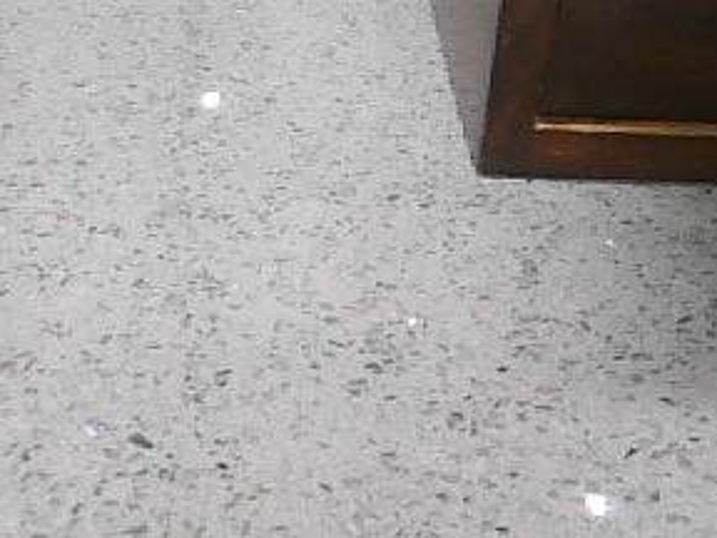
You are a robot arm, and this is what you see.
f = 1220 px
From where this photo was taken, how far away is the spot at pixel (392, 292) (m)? Roughly 0.252 meters from the viewpoint.
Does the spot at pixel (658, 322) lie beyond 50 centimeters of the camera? No.
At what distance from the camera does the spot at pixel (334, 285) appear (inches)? The spot at pixel (334, 285) sits about 10.0 inches away.
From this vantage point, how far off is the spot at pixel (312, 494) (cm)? Roughly 20.3 centimeters.
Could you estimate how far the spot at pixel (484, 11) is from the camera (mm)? 289 millimeters from the camera.
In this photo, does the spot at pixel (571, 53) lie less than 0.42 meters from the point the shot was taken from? Yes.
